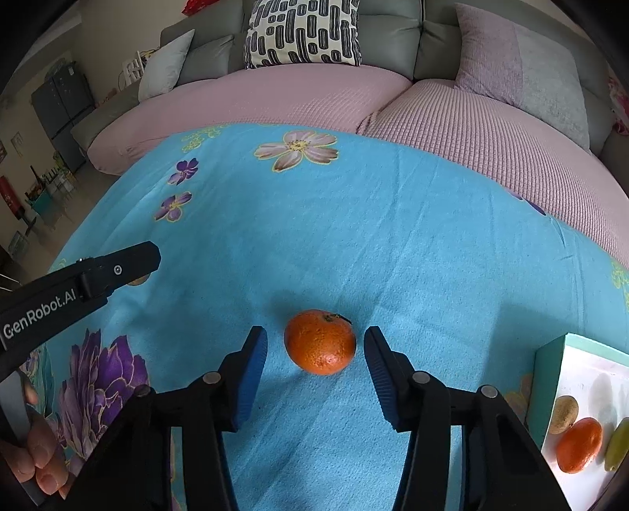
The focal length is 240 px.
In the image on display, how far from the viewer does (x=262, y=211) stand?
18.2cm

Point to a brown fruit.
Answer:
[563,415]

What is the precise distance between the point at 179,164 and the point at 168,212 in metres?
0.091

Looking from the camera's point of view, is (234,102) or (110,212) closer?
(110,212)

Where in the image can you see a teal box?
[548,377]

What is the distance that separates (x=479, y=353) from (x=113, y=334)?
259 millimetres

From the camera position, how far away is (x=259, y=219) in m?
0.178

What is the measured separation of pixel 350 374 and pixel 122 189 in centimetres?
35.4

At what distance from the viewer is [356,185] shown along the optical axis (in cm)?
18.6

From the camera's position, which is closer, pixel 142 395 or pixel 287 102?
pixel 142 395

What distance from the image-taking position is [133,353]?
0.429 ft

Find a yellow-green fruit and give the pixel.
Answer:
(617, 446)

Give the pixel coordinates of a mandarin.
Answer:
(579,445)

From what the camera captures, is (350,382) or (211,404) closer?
(211,404)

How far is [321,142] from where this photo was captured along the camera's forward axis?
0.225m

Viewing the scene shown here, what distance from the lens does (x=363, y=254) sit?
15.3 centimetres

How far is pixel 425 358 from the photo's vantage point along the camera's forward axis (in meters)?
0.116

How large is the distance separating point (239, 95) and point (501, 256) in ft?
1.746

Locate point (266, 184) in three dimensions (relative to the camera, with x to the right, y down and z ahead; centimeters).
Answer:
(-4.1, -7.5, 19.8)

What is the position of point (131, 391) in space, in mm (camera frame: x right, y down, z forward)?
(-125, 84, 115)

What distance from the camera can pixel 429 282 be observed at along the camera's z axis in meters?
0.138
